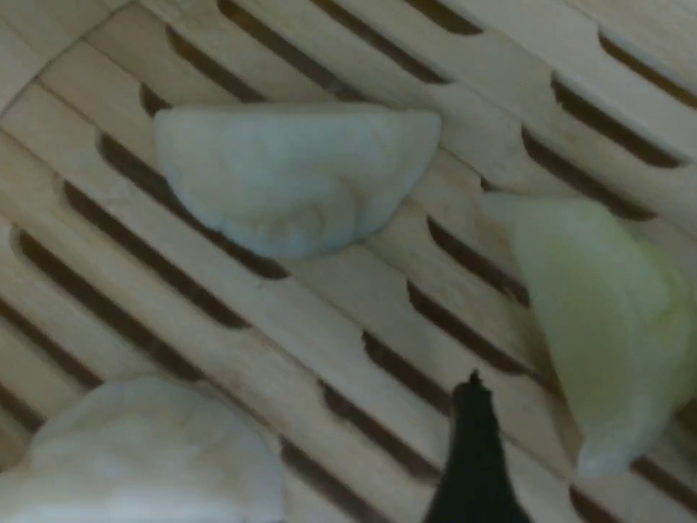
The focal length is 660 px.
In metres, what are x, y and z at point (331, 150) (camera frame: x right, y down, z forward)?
(-0.003, -0.022, 0.131)

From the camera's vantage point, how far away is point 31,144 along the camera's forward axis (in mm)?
142

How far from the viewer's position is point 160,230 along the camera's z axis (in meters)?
0.141

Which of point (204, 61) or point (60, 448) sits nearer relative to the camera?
point (60, 448)

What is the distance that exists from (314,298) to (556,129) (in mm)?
63

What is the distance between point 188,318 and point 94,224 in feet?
0.096

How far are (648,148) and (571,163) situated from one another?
0.017 metres

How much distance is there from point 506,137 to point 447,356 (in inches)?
1.90

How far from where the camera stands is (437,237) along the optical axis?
0.139 metres

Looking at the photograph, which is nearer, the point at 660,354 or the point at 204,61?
the point at 660,354

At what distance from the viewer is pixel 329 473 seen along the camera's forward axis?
0.131 m

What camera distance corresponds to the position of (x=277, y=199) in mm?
132

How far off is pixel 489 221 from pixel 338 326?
3.9 cm

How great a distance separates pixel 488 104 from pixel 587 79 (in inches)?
0.85

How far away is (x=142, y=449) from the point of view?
0.117 metres

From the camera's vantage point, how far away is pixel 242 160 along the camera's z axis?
0.132 metres

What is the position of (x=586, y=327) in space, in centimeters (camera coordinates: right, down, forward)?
(4.5, 1.3, 12.4)

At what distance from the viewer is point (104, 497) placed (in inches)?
4.40

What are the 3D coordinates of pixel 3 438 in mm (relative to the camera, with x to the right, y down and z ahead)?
(-71, 36, 136)

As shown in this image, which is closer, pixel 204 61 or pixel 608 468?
pixel 608 468

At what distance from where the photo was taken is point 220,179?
133 mm
